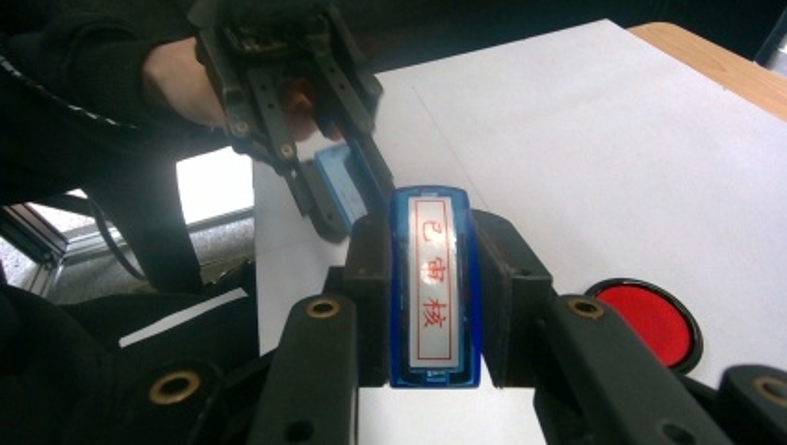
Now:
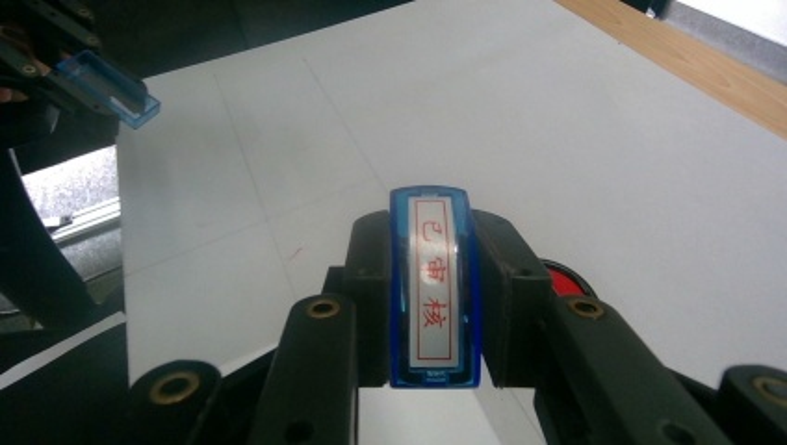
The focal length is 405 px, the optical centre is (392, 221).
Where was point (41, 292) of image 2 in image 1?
[170, 265]
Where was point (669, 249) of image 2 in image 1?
[772, 288]
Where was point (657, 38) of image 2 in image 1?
[766, 85]
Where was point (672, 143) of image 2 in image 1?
[780, 188]
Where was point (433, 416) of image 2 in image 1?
[525, 406]
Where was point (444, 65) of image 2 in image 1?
[544, 100]
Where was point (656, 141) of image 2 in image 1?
[761, 185]
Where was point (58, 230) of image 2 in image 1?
hidden
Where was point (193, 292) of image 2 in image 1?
[314, 273]
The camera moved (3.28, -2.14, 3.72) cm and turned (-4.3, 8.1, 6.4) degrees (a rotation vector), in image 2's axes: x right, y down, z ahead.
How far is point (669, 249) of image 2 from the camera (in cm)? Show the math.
In image 1: (772, 288)
Lens distortion: small
Corrected for the turn = (772, 288) rotated by (4.3, -8.1, -6.4) degrees = (678, 217)
Disparity in y = 217 − 249 = -32 px
Pixels from centre = 217 − 221 = -4 px
Depth = (focal length × move down − pixels from centre × move ahead) / disparity = (405 × (-2.14) − (-4) × 3.72) / (-32) = (-866.7 − (-14.88)) / (-32) = -851.82 / (-32) = 26.6 cm
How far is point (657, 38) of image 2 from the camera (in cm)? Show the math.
In image 1: (766, 85)
Lens distortion: small
Corrected for the turn = (766, 85) rotated by (4.3, -8.1, -6.4) degrees = (664, 32)
Disparity in x = 664 − 657 = 7 px, too small to triangulate
Depth ≈ 43.3 cm
